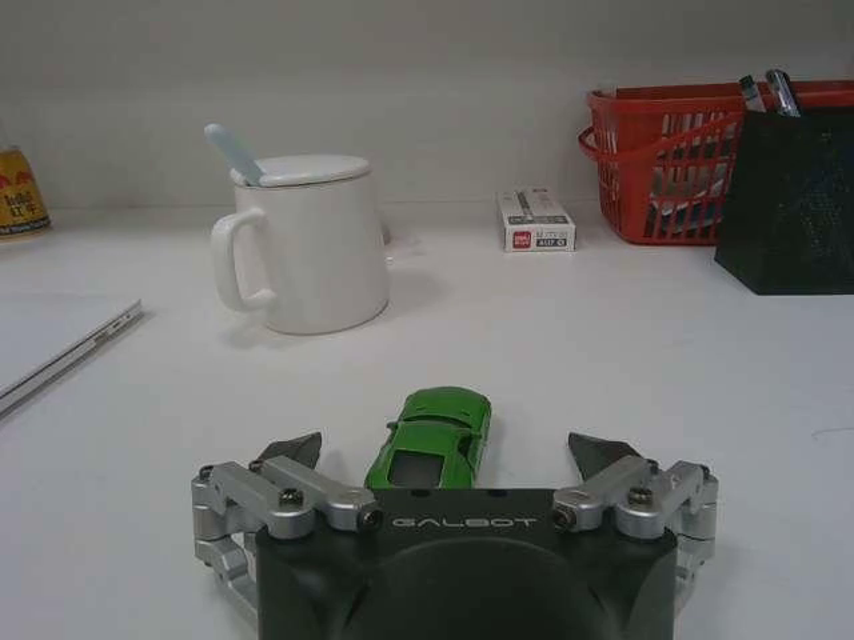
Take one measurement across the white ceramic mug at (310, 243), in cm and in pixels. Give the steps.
Real span ≈ 9.9 cm
Endpoints: (214, 252), (380, 238)
Span in the image = √((380 - 214)² + (252 - 238)²) = 167 px
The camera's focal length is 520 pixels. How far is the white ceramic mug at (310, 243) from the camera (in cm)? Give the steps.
Distance from the camera = focal length · real span / span in the image = 520 · 9.9 / 167 = 30.8 cm
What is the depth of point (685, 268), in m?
0.390
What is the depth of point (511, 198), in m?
0.523
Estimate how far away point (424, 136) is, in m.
0.589
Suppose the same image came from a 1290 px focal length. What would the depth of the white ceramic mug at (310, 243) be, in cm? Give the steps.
Distance from the camera = focal length · real span / span in the image = 1290 · 9.9 / 167 = 76.5 cm
